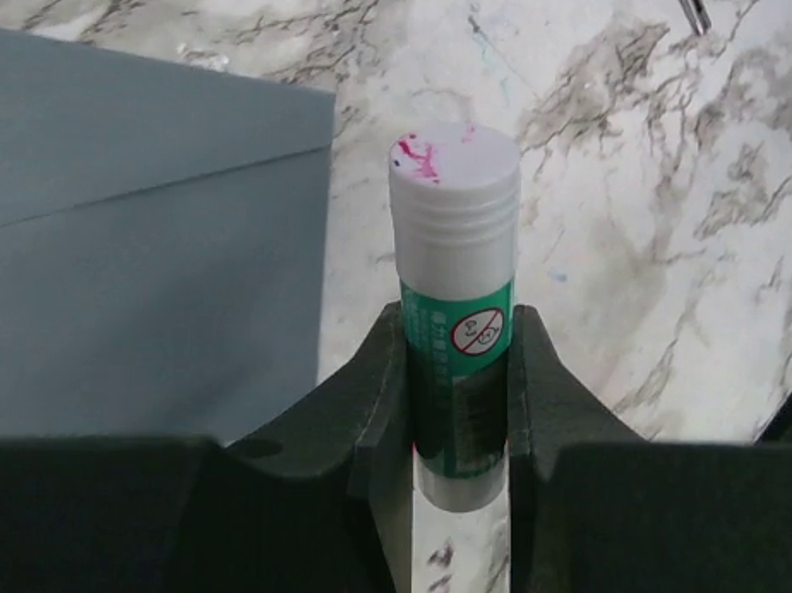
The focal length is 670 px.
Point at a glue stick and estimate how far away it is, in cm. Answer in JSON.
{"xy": [451, 168], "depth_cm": 9.6}
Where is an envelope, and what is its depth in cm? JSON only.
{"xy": [136, 203], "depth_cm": 18.6}
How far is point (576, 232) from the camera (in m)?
0.281
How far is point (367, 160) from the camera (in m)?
0.228
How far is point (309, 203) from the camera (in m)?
0.215
